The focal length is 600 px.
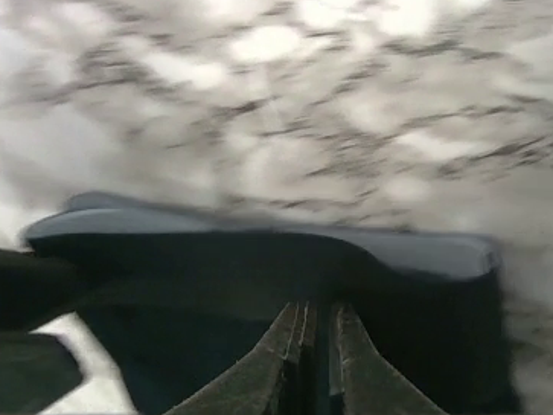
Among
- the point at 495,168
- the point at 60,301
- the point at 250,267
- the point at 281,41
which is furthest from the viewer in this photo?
the point at 60,301

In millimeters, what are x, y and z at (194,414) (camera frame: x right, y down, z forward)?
(-11, 27, 79)

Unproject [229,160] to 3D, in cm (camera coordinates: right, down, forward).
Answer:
(-1.3, -1.3, 17.0)

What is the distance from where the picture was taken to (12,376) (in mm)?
152

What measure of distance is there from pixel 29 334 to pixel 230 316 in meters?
0.055

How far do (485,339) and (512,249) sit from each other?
0.024 meters

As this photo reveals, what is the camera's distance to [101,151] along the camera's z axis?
0.680 feet

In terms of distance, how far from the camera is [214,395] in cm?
8.8

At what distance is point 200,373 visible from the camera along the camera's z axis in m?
0.203

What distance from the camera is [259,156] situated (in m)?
0.162

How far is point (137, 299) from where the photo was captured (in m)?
0.197

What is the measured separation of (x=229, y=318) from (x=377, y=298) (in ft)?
0.180

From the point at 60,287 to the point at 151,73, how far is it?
71mm

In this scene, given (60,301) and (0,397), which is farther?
(60,301)

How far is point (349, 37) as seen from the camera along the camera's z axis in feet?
0.425

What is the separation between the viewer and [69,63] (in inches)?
7.77

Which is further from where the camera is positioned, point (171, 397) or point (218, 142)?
point (171, 397)

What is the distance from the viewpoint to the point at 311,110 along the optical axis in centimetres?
14.4

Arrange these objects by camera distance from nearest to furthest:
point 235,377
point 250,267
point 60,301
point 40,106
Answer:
point 235,377 → point 250,267 → point 60,301 → point 40,106

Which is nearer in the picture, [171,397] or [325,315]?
[325,315]

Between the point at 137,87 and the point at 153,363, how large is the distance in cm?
9.6

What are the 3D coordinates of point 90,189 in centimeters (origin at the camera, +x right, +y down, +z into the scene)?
(-6.5, -0.6, 22.2)

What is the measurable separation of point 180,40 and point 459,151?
0.081m
